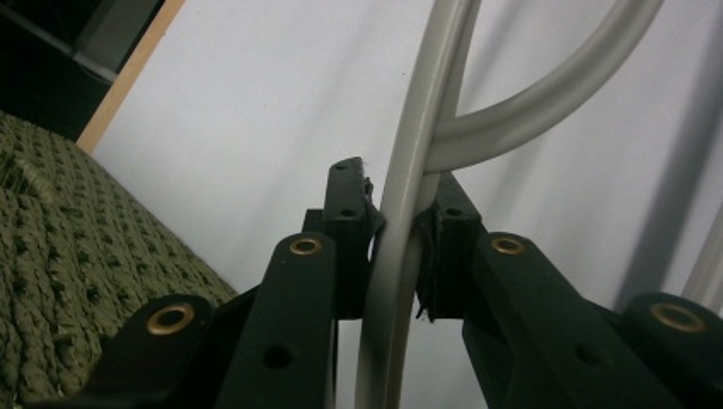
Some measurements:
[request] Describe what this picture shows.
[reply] A dark gripper with brass-coloured rings at its joints is closed around a pale grey, smooth plastic piece that branches into a curve, with a white surface behind it and a green woven item on the left.
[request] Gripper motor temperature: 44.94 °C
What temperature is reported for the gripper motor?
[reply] The gripper motor temperature is 44.94 °C.
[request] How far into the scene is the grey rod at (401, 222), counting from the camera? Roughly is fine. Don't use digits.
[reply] Eighty-two millimetres
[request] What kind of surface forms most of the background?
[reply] Most of the background is a plain white surface with a light wood-coloured edge.
